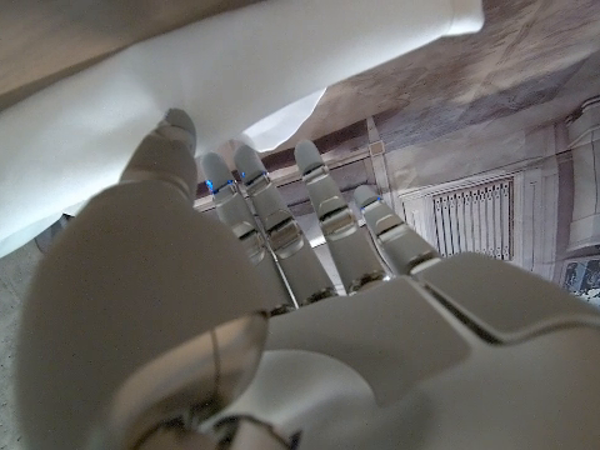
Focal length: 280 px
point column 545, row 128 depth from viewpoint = 553 mm.
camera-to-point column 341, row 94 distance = 584 mm.
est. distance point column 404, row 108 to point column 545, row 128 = 248 mm.
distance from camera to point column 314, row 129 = 614 mm.
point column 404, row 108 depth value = 570 mm.
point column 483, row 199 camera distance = 603 mm.
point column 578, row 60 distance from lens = 528 mm.
